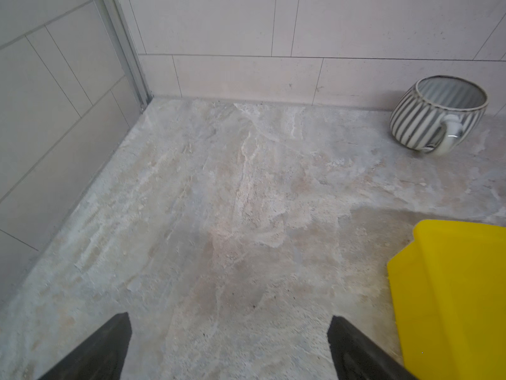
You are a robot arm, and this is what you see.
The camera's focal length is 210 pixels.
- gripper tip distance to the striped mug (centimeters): 36.1
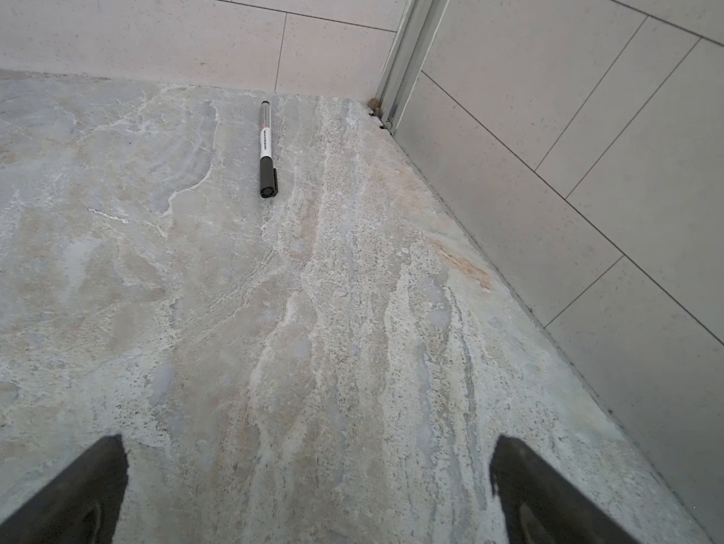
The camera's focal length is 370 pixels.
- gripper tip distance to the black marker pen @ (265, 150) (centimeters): 26.3
